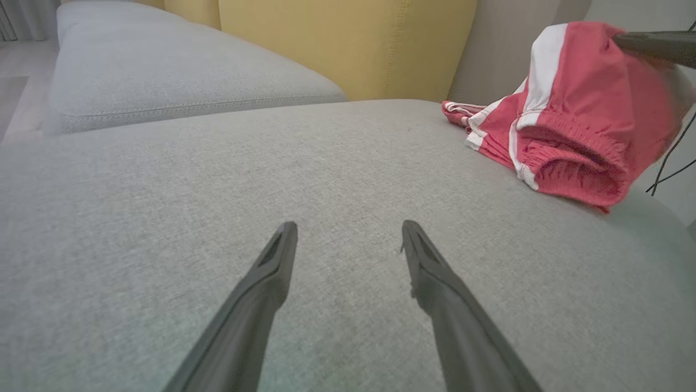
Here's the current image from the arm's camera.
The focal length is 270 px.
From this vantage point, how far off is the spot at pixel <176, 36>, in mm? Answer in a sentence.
The z-distance from the camera to the spot at pixel <176, 36> is 647 millimeters.
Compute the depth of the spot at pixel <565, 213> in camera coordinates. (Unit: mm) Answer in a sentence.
From the lens, the spot at pixel <565, 213> is about 247 millimeters away.
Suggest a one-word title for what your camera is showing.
Laundry
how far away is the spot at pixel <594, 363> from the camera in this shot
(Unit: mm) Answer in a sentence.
By my estimate, the spot at pixel <594, 363> is 126 millimeters from the camera.
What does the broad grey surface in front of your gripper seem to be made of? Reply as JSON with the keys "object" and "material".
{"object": "grey surface", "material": "woven fabric"}
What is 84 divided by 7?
84 divided by 7 is 12.
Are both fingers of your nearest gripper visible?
Yes, both fingers can be seen reaching in from the bottom of the view.
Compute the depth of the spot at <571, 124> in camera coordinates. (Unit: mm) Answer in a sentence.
The camera is separated from the spot at <571, 124> by 240 millimeters.
